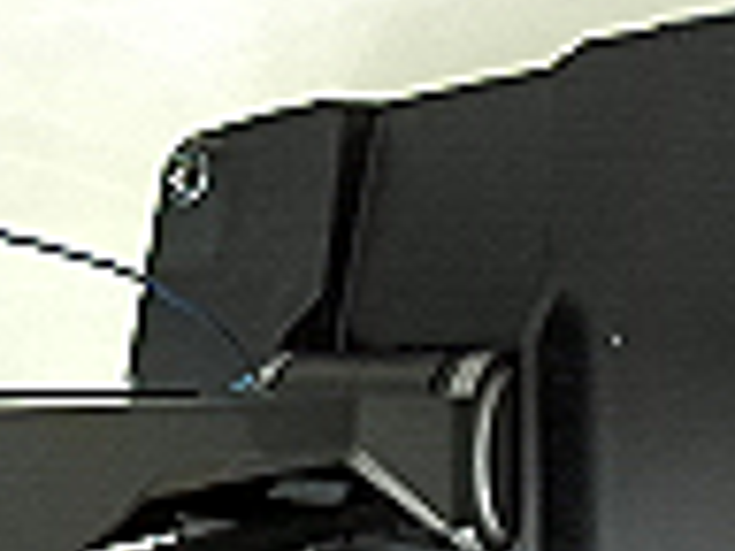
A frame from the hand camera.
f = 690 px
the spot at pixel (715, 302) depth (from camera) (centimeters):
41.2
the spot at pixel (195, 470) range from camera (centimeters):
24.9
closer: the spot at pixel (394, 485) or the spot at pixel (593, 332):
spot at pixel (394, 485)
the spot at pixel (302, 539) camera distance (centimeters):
34.0
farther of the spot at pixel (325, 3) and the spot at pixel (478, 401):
spot at pixel (325, 3)
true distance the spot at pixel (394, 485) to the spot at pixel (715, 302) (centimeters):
22.8
